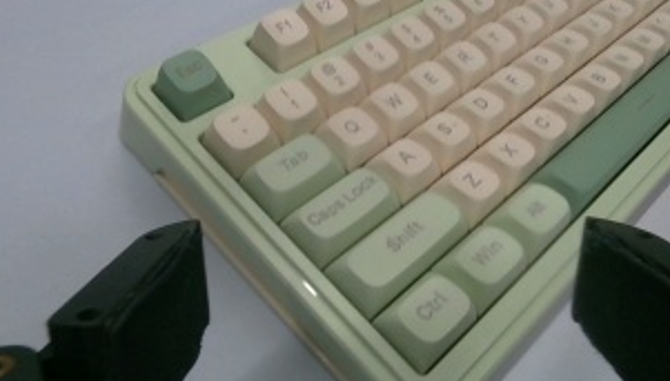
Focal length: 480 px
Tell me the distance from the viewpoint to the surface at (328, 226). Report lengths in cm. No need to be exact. 13
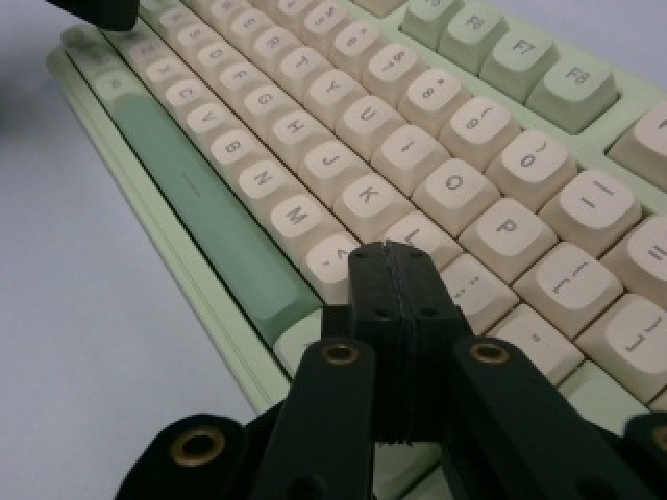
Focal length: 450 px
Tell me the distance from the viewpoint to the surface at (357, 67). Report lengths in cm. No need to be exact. 15
